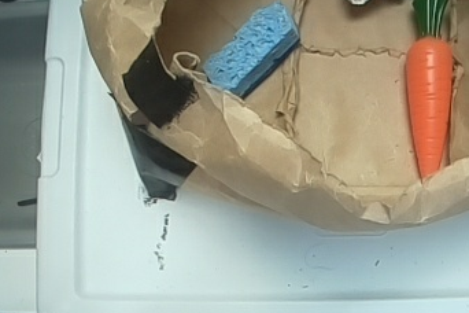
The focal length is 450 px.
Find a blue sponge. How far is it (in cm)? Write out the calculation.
Location: (261, 44)
Edges: (237, 33), (273, 69)
Apparent size = √((273 − 237)² + (69 − 33)²) = 51 px
Real size ≈ 3.1 cm
Depth = focal length × real size ÷ apparent size = 450 × 3.1 ÷ 51 = 27.4 cm
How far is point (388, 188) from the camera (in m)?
0.293
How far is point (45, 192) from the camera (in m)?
0.299
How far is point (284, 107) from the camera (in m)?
0.290
